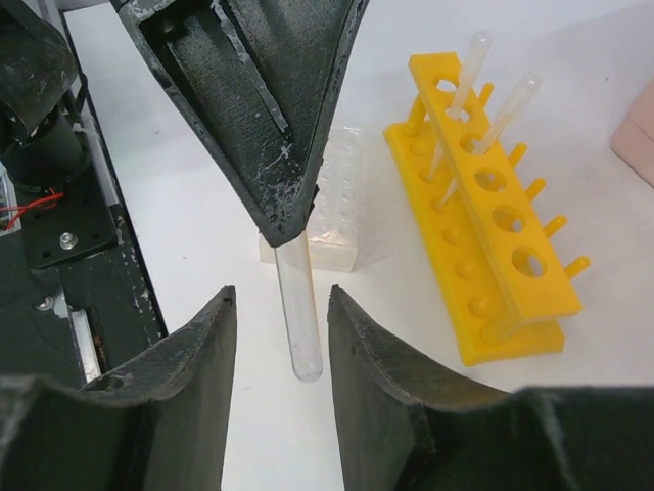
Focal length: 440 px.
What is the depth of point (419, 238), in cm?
38.0
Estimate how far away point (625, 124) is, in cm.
40.6
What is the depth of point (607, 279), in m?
0.364
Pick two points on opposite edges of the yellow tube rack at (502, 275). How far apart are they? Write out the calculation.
Actual size ~ 24.8 cm
Edges: (437, 53), (540, 353)
Size in pixels = sqrt((540 - 437)**2 + (353 - 53)**2) = 317 px
